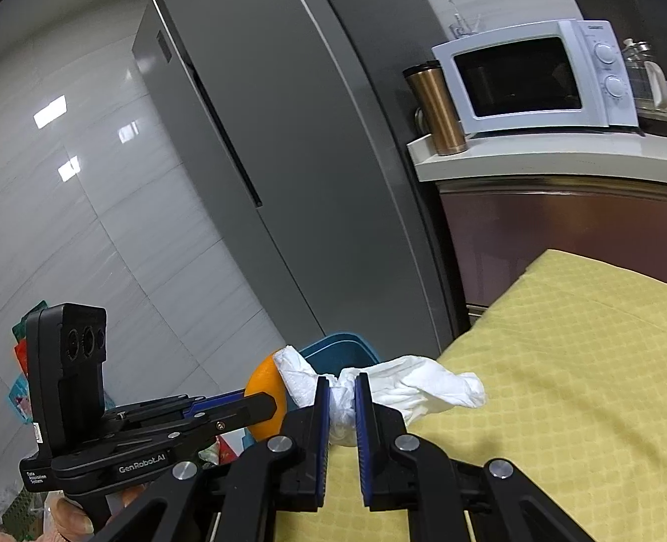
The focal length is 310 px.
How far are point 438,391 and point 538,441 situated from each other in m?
0.11

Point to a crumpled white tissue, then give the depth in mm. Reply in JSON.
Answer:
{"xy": [417, 389], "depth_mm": 129}

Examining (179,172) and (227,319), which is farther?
(227,319)

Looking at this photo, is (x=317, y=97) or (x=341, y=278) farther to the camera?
(x=341, y=278)

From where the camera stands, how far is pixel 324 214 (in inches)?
28.60

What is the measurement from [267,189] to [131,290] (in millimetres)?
712

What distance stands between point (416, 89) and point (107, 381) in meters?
1.41

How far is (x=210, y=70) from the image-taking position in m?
0.67

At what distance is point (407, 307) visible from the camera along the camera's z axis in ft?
2.37

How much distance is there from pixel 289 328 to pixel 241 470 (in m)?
1.26

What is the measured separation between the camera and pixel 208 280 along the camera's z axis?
1.22 metres

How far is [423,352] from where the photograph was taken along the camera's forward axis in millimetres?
782

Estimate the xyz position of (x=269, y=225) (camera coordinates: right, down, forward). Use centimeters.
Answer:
(-19.6, -14.3, 92.1)

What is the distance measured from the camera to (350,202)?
2.123 ft

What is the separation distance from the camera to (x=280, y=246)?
943 mm

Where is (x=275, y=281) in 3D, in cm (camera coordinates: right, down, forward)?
(-21.6, 3.6, 111.6)

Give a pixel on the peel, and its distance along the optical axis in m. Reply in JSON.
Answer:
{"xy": [265, 377], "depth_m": 0.190}

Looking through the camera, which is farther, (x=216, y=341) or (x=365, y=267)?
(x=216, y=341)

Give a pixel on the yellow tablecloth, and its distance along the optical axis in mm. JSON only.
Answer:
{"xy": [586, 389], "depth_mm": 154}

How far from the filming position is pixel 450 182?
56.3 cm
